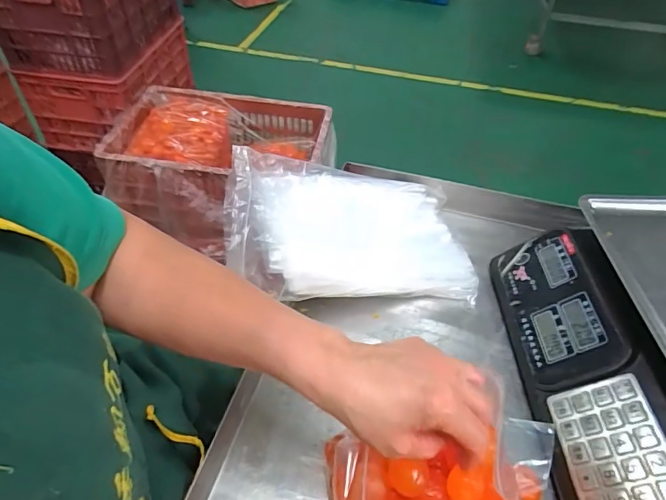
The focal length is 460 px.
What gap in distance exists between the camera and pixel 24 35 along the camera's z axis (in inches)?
43.10

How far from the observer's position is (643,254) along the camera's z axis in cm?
47.7

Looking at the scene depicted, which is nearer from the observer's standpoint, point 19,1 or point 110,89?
point 19,1

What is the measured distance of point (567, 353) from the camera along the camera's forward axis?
477 mm

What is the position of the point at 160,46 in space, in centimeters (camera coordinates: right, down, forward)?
(-50.5, -60.0, 134.5)

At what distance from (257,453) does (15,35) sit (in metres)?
1.17

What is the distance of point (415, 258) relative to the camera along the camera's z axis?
0.58m

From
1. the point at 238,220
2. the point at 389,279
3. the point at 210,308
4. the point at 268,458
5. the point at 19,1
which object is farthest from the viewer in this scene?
the point at 19,1

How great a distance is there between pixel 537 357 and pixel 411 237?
0.21 metres

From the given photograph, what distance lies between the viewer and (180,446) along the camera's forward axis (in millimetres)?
411

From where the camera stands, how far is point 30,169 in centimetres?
27.9

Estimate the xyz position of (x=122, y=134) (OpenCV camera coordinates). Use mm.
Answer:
(-465, -255, 1022)

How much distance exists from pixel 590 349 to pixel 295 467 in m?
0.32

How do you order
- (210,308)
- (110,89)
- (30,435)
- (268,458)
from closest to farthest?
1. (30,435)
2. (210,308)
3. (268,458)
4. (110,89)

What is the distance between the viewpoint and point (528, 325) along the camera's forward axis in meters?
0.52

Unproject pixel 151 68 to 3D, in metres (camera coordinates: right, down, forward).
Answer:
(-0.521, -0.524, 1.323)

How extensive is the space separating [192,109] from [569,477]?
1045 millimetres

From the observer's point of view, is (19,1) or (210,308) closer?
(210,308)

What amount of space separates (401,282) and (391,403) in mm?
271

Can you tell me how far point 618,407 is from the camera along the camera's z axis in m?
0.42

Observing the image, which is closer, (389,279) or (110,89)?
(389,279)

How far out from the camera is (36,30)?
3.545 ft

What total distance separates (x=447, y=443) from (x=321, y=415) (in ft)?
0.58
